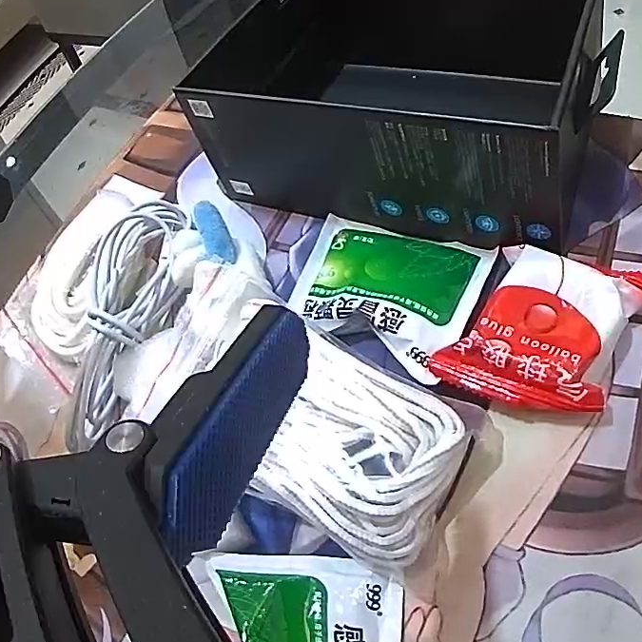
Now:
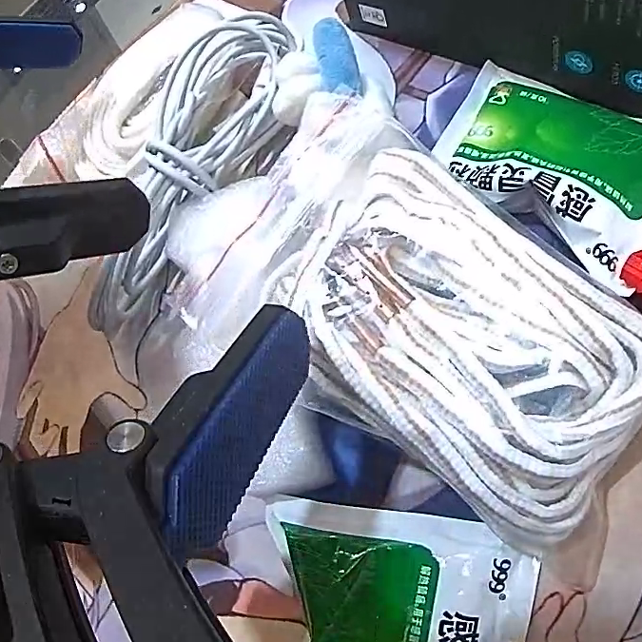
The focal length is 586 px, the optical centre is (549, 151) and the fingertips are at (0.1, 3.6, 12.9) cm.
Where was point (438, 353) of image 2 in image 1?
[295, 437]
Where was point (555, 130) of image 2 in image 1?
[378, 265]
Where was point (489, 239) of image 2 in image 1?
[320, 357]
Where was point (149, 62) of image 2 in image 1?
[81, 242]
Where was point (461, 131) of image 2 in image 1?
[312, 275]
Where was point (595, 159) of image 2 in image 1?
[407, 283]
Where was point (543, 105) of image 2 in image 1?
[371, 245]
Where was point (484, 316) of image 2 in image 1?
[325, 410]
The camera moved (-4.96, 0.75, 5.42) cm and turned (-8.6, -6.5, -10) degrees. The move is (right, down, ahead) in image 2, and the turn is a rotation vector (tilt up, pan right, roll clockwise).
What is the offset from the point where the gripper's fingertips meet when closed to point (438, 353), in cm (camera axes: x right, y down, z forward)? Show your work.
Match in image 1: (295, 437)
Lens distortion: too large to triangulate
Depth ≈ 12.2 cm
Right of the camera ≈ -2.5 cm
Down from the camera ≈ 4.5 cm
Offset = (right, down, depth) − fingertips = (-2.5, 4.5, 12.2) − (0.1, 3.6, 12.9) = (-2.6, 0.9, -0.7) cm
If I closed now, would that point be between the fingertips? maybe
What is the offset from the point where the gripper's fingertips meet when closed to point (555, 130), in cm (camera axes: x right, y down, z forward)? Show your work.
Match in image 1: (378, 265)
Lens distortion: too large to triangulate
Depth ≈ 18.8 cm
Right of the camera = (x − centre x) × depth ÷ focal length = (555 − 549) × 18.8 ÷ 586 = 0.2 cm
Down from the camera = (y − centre y) × depth ÷ focal length = (130 − 151) × 18.8 ÷ 586 = -0.7 cm
Offset = (right, down, depth) − fingertips = (0.2, -0.7, 18.8) − (0.1, 3.6, 12.9) = (0.1, -4.3, 5.9) cm
If I closed now, would that point be between the fingertips? no
